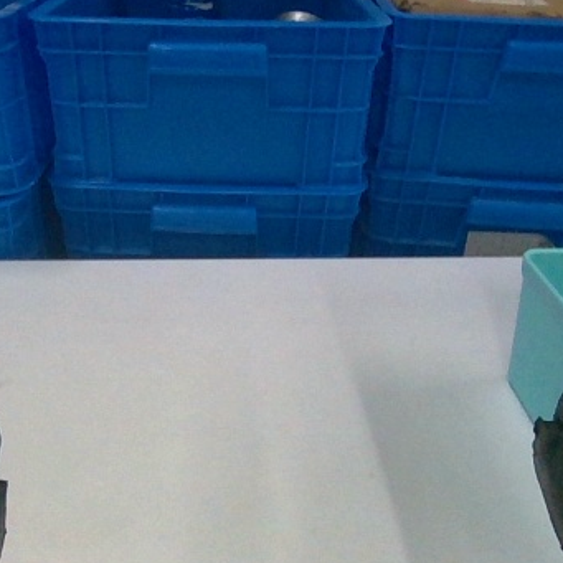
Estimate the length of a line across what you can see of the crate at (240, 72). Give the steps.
True span ≈ 28.5 cm
Opposite edges: (48, 71), (371, 74)
Span in the image = sqrt((371 - 48)^2 + (74 - 71)^2) = 323 px
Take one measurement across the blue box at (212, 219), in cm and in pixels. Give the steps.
True span ≈ 28.8 cm
Opposite edges: (61, 217), (351, 222)
Span in the image = sqrt((351 - 61)^2 + (222 - 217)^2) = 290 px
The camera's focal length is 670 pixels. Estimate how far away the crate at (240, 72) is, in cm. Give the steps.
Depth = focal length * true span / span in the image = 670 * 28.5 / 323 = 59.1 cm
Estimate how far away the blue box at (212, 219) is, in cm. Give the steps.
Depth = focal length * true span / span in the image = 670 * 28.8 / 290 = 66.5 cm
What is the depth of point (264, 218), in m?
0.654
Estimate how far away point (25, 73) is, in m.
0.590
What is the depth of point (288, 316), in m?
0.546
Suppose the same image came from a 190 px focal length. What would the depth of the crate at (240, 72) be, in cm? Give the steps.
Depth = focal length * true span / span in the image = 190 * 28.5 / 323 = 16.8 cm
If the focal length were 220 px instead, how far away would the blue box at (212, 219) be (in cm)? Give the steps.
Depth = focal length * true span / span in the image = 220 * 28.8 / 290 = 21.8 cm
